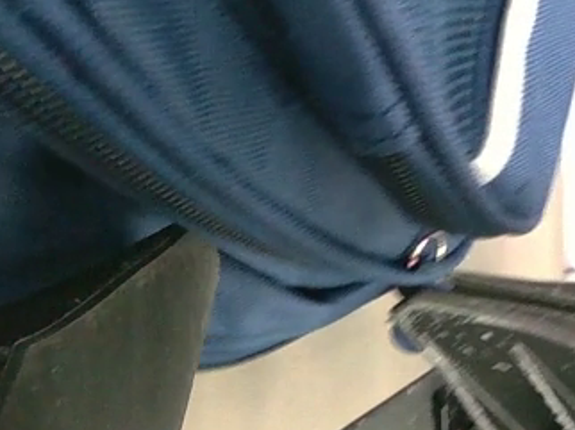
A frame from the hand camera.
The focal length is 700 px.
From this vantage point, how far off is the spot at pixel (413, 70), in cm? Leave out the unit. 9.3
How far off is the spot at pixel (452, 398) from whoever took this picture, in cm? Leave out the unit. 44.7
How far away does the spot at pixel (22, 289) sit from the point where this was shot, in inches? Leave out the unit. 5.2
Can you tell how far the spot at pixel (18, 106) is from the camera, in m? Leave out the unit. 0.090
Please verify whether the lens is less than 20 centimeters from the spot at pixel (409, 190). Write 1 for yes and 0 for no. 1
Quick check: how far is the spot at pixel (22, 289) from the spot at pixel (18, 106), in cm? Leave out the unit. 5.1
